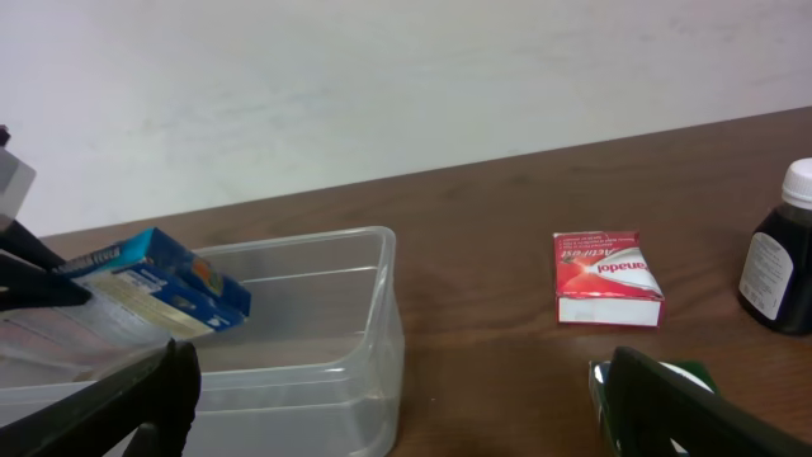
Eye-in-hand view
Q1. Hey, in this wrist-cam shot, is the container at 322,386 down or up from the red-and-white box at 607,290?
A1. down

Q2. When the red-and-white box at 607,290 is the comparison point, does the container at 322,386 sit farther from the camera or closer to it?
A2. closer

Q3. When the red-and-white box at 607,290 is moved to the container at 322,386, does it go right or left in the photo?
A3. left

